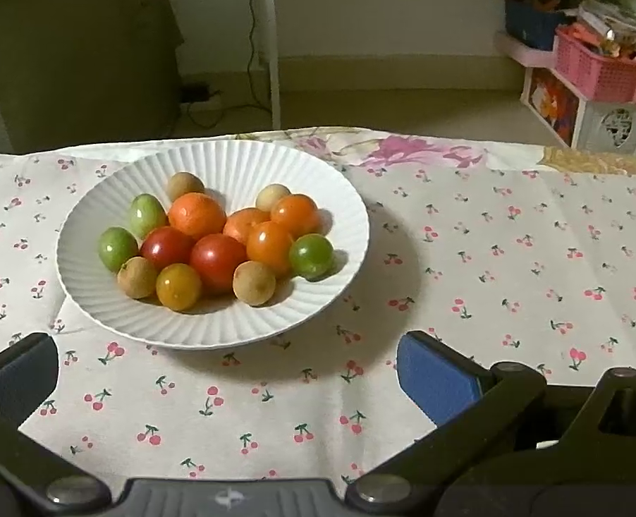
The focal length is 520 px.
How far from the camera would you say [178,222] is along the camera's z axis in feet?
1.168

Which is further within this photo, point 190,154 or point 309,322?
point 190,154

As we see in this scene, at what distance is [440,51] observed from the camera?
133.9 cm

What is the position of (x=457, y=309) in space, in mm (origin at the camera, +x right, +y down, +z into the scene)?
(97, 36, 354)

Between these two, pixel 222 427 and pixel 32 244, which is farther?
pixel 32 244

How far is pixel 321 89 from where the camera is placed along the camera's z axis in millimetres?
1377

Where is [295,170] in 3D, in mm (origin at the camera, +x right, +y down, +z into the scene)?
(-17, -68, 405)

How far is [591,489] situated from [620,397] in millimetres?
29

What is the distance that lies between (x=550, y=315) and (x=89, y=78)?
2.043ft

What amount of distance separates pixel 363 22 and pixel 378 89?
7.60 inches

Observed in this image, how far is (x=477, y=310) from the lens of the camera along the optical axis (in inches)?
13.89

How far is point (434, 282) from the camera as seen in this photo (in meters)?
0.374

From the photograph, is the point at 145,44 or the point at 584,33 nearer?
the point at 145,44

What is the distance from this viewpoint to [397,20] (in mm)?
1276

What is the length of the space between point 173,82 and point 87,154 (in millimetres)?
749

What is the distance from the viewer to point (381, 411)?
297 mm

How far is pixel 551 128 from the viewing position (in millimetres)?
1234

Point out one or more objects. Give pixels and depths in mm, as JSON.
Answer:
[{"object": "white ribbed paper plate", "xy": [105, 300], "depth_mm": 305}]
